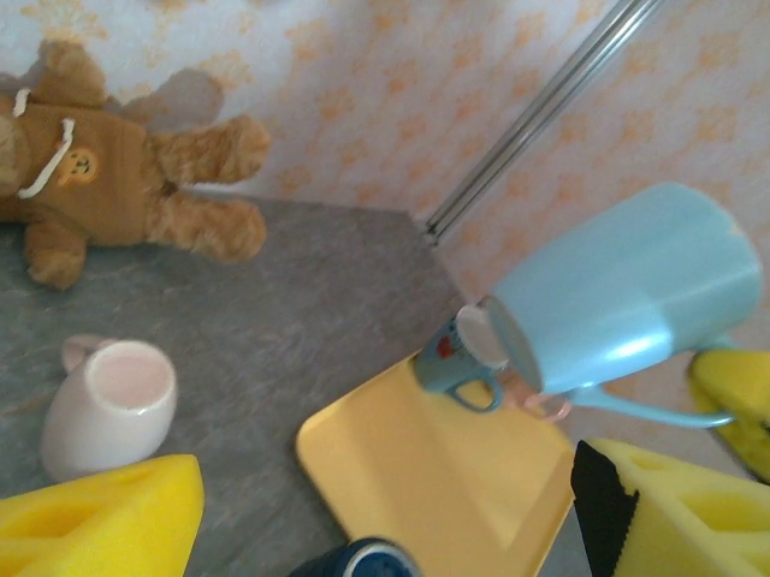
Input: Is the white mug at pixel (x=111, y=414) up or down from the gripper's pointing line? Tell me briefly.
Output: Move the gripper down.
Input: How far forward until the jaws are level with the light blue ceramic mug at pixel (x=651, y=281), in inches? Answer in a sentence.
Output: Counting only the direction the gripper points, the light blue ceramic mug at pixel (x=651, y=281) is ahead of the jaw tips by 4.7in.
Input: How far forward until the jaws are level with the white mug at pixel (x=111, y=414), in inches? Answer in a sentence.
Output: Counting only the direction the gripper points, the white mug at pixel (x=111, y=414) is ahead of the jaw tips by 6.0in.
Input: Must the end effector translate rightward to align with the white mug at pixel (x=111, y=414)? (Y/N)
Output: N
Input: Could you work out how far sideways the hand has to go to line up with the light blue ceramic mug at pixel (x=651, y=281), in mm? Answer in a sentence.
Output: The side offset from the fingertips to the light blue ceramic mug at pixel (x=651, y=281) works out to 116mm to the right.
